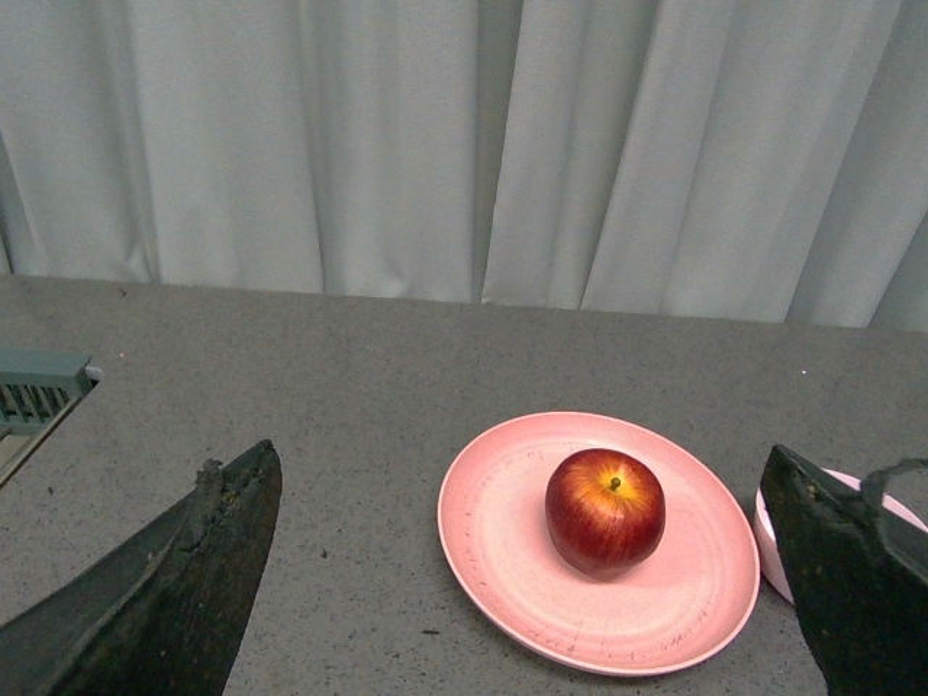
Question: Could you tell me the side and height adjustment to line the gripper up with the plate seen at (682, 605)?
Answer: Right by 13.8cm; down by 27.2cm.

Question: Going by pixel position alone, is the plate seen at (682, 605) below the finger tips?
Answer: Yes.

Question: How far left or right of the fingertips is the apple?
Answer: Right by 8.0cm.

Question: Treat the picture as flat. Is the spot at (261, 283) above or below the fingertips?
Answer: Above.

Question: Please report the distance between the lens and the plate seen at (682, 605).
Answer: 38.8cm.

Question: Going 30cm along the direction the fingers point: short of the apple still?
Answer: No.

